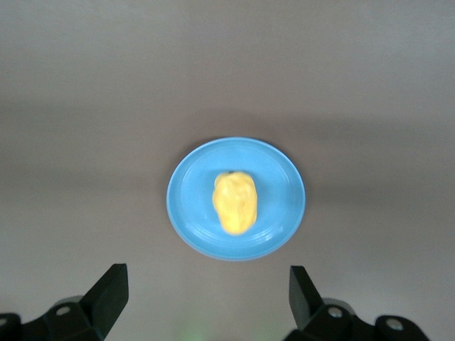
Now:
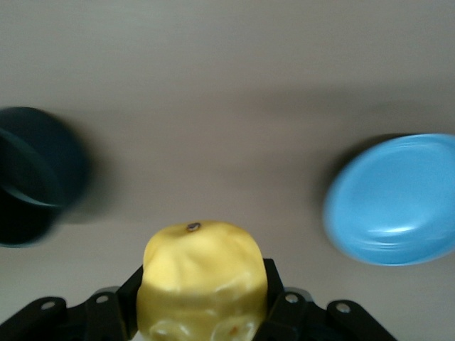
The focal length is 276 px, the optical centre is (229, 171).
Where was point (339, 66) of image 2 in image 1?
[170, 73]
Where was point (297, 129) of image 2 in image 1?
[139, 127]
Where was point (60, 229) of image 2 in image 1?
out of view
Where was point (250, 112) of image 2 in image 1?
[95, 107]
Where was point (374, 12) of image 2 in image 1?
[194, 28]
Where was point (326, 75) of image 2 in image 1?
[160, 80]
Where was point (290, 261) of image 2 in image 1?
[148, 253]
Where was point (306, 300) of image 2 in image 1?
on the gripper
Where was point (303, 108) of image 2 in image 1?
[143, 108]
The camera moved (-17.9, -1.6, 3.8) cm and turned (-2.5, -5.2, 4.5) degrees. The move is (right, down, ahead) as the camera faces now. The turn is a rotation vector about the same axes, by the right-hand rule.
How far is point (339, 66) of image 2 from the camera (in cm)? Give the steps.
In image 1: (170, 73)
Lens distortion: small
Corrected for the turn = (170, 73) rotated by (2.5, 5.2, -4.5) degrees = (187, 65)
Disparity in x = 187 − 339 = -152 px
Pixels from centre = 187 − 229 = -42 px
Depth = (focal length × move right − pixels from centre × move ahead) ÷ disparity = (276 × (-17.9) − (-42) × 3.8) ÷ (-152) = (-4940.4 − (-159.6)) ÷ (-152) = -4780.8 ÷ (-152) = 31.5 cm
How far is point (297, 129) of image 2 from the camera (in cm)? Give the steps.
In image 1: (139, 127)
Lens distortion: small
Corrected for the turn = (139, 127) rotated by (2.5, 5.2, -4.5) degrees = (162, 122)
Disparity in x = 162 − 297 = -135 px
Pixels from centre = 162 − 229 = -67 px
Depth = (focal length × move right − pixels from centre × move ahead) ÷ disparity = (276 × (-17.9) − (-67) × 3.8) ÷ (-135) = (-4940.4 − (-254.6)) ÷ (-135) = -4685.8 ÷ (-135) = 34.7 cm
